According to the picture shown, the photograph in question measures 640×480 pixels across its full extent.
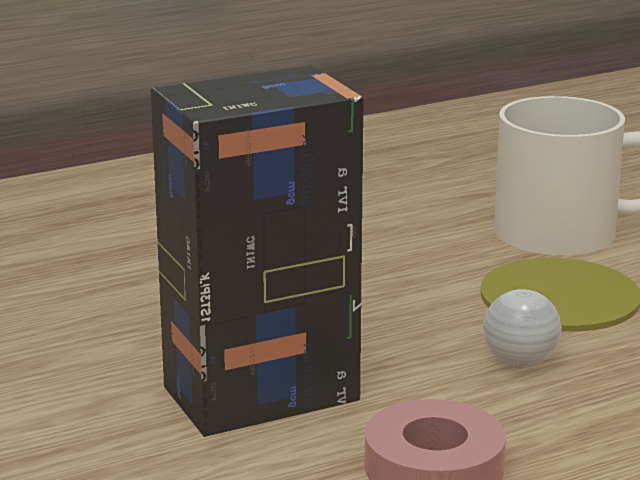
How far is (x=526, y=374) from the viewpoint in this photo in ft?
2.867

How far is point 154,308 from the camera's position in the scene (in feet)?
3.117

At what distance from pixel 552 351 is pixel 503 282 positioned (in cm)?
11.1

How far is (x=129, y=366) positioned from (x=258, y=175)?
0.170 m

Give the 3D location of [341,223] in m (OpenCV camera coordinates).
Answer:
(0.011, -0.008, 0.800)

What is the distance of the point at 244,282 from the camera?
788 millimetres

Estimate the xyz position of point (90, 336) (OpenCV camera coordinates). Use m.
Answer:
(-0.132, 0.056, 0.916)

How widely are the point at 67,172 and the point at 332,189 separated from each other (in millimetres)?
415

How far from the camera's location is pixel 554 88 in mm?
1340

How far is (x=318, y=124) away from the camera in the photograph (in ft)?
2.537

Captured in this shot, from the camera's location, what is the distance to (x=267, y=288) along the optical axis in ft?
2.608

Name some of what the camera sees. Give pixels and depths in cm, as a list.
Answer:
- ball (522, 328): 85.7 cm
- coaster (569, 290): 96.4 cm

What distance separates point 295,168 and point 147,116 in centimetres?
50.7

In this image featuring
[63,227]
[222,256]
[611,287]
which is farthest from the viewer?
[63,227]

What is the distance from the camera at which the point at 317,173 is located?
0.783m

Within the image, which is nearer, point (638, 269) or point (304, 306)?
point (304, 306)

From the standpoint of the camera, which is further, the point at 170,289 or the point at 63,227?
the point at 63,227

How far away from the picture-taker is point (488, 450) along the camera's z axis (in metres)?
0.763
